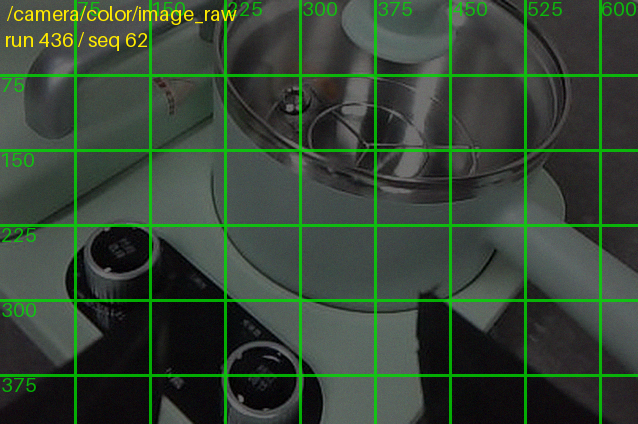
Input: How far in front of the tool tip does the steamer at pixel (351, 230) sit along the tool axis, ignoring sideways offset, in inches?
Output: 5.9 in
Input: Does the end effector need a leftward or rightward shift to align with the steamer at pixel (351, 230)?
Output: right
